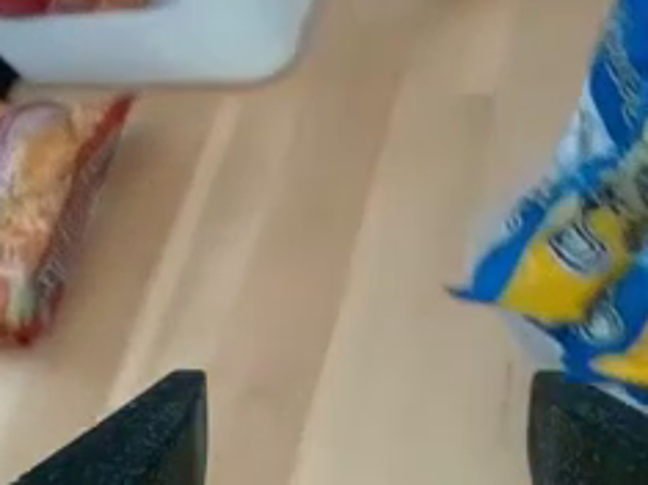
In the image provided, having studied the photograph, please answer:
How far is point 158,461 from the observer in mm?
80

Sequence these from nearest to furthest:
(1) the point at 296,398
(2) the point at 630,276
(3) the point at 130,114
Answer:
(2) the point at 630,276 < (1) the point at 296,398 < (3) the point at 130,114

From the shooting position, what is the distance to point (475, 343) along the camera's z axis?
34.7 centimetres

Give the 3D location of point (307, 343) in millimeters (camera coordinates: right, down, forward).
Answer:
(-7, 42, 370)

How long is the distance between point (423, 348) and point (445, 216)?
6.1cm

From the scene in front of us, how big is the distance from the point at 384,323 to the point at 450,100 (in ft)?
0.377

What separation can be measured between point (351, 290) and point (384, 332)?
0.025 m

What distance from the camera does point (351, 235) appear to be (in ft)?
1.281

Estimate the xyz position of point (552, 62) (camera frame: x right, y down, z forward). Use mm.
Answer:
(102, -81, 407)

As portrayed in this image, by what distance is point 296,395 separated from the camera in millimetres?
359

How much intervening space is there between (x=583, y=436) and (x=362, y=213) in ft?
1.008

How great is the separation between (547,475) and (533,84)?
32.7 centimetres

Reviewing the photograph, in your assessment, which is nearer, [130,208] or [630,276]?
[630,276]

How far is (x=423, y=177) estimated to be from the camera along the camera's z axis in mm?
395

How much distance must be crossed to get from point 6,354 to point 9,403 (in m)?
0.027

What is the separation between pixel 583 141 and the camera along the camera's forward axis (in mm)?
279

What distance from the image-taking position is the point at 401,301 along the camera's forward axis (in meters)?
0.367

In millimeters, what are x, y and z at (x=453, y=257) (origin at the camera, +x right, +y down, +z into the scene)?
(53, 6, 370)

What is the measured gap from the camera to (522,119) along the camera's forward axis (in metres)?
0.396

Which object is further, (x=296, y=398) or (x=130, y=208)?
(x=130, y=208)

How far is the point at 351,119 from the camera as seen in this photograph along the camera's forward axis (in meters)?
0.425

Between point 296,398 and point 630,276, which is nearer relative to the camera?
point 630,276

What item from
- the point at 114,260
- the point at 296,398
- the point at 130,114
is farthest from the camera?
the point at 130,114
